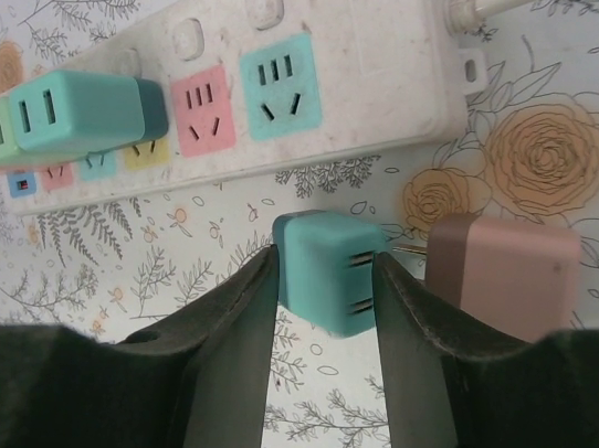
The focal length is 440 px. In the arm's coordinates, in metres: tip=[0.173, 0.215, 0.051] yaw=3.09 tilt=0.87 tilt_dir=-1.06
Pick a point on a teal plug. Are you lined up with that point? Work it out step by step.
Teal plug: at (330, 273)
Going straight down, the gripper lands at: (330, 259)
Gap right in the picture: about 0.000 m
Gap up in the picture: about -0.005 m
Picture right, in the arm's axes = (cos(yaw), sin(yaw)) = (cos(3.09), sin(3.09)) = (-0.999, 0.052)
Picture up, in the arm's axes = (-sin(yaw), cos(yaw)) = (-0.052, -0.999)
Move = gap right * picture right + gap up * picture up = 0.000 * (-0.999, 0.052) + (-0.005) * (-0.052, -0.999) = (0.000, 0.005) m
New position = tip + move = (0.173, 0.215) + (0.000, 0.005) = (0.173, 0.220) m
Distance to move = sqrt(0.000^2 + 0.005^2) = 0.005 m
Lined up (within 0.02 m)? 0.005 < 0.02, so yes
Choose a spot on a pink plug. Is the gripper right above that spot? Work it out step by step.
Pink plug: at (505, 273)
Going straight down, the gripper lands at: (330, 259)
Gap right in the picture: about 0.055 m
Gap up in the picture: about 0.001 m
Picture right, in the arm's axes = (cos(yaw), sin(yaw)) = (cos(3.09), sin(3.09)) = (-0.999, 0.052)
Picture up, in the arm's axes = (-sin(yaw), cos(yaw)) = (-0.052, -0.999)
Move = gap right * picture right + gap up * picture up = 0.055 * (-0.999, 0.052) + 0.001 * (-0.052, -0.999) = (-0.055, 0.002) m
New position = tip + move = (0.173, 0.215) + (-0.055, 0.002) = (0.118, 0.217) m
Distance to move = sqrt((-0.055)^2 + 0.002^2) = 0.055 m
Lined up (within 0.02 m)? 0.055 >= 0.02, so no
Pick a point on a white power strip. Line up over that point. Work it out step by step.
White power strip: at (307, 63)
Going straight down, the gripper lands at: (330, 259)
Gap right in the picture: about -0.014 m
Gap up in the picture: about 0.067 m
Picture right, in the arm's axes = (cos(yaw), sin(yaw)) = (cos(3.09), sin(3.09)) = (-0.999, 0.052)
Picture up, in the arm's axes = (-sin(yaw), cos(yaw)) = (-0.052, -0.999)
Move = gap right * picture right + gap up * picture up = -0.014 * (-0.999, 0.052) + 0.067 * (-0.052, -0.999) = (0.011, -0.068) m
New position = tip + move = (0.173, 0.215) + (0.011, -0.068) = (0.184, 0.147) m
Distance to move = sqrt(0.011^2 + (-0.068)^2) = 0.069 m
Already lined up (within 0.02 m)? 0.069 >= 0.02, so no
